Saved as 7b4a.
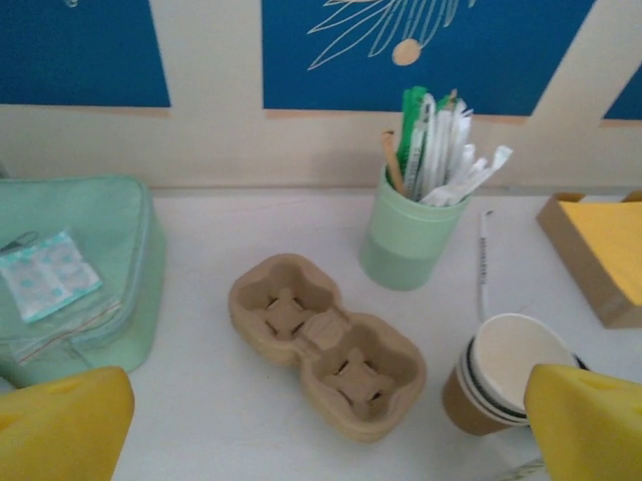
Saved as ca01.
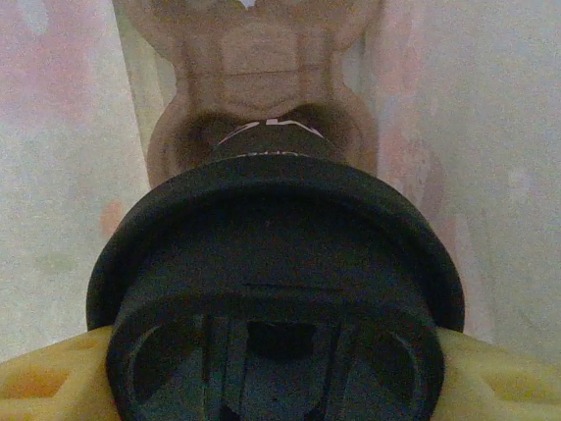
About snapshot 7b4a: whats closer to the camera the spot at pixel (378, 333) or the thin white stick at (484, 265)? the spot at pixel (378, 333)
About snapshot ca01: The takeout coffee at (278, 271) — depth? 0.064 m
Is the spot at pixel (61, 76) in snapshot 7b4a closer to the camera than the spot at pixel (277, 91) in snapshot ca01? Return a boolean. false
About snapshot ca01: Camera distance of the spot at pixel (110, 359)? 0.074 m
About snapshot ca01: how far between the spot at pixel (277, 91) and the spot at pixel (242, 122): 0.020 m
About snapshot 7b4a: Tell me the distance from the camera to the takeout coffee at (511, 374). 0.402 m
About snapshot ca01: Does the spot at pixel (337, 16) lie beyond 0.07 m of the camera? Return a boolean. true
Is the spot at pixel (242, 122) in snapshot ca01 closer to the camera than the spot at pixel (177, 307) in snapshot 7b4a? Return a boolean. true
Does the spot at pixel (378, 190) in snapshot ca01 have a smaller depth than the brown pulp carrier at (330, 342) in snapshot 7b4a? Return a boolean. true
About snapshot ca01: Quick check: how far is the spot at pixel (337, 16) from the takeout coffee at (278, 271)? 0.132 m
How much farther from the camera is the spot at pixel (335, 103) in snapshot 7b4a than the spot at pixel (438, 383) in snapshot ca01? 0.488 m
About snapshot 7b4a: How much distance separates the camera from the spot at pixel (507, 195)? 0.692 m
